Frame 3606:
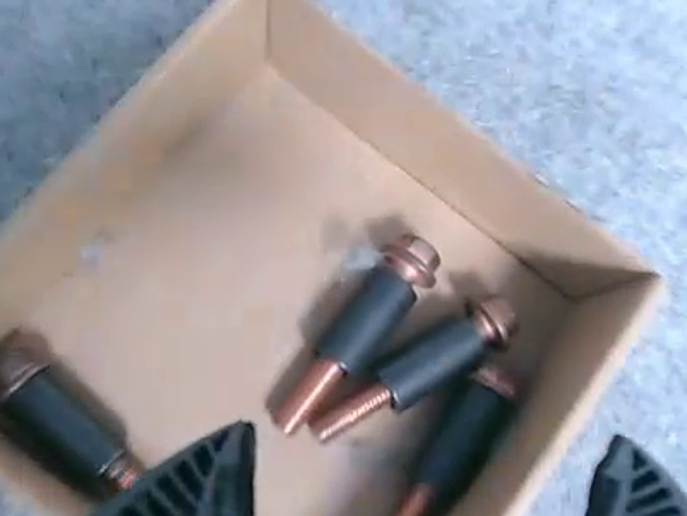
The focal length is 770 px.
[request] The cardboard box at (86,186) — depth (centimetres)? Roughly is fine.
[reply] Close to 22 cm.
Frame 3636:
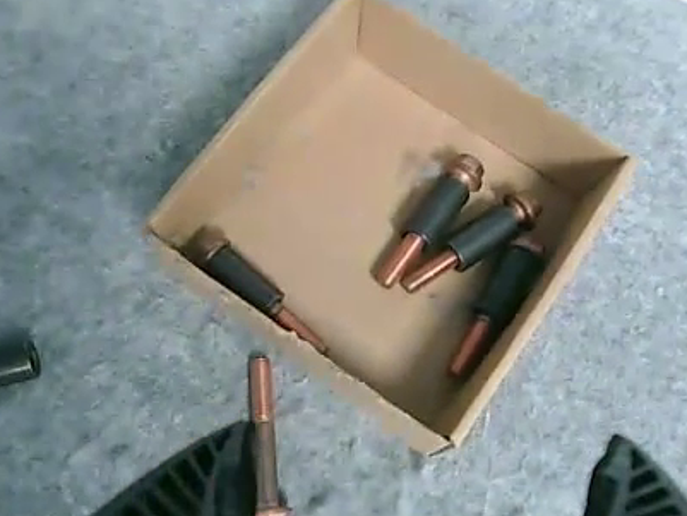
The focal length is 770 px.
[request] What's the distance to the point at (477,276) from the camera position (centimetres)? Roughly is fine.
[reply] The point at (477,276) sits about 37 cm away.
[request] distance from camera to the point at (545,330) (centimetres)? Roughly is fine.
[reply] It's 38 cm away.
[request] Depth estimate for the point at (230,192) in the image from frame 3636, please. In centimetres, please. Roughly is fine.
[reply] 38 cm from the camera.
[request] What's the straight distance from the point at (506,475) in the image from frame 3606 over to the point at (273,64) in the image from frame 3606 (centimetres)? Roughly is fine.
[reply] It's about 15 cm.
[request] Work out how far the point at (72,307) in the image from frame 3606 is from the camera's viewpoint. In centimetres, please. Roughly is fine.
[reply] Approximately 25 cm.
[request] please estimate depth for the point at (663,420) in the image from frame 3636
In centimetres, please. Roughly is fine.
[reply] The depth is 37 cm.
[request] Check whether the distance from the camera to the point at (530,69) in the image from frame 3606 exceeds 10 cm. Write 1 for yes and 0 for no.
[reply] 1
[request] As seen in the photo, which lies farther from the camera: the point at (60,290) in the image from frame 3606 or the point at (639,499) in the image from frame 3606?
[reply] The point at (60,290) in the image from frame 3606 sits farther back.
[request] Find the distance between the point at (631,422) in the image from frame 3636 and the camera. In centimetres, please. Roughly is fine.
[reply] I'd say 36 cm.
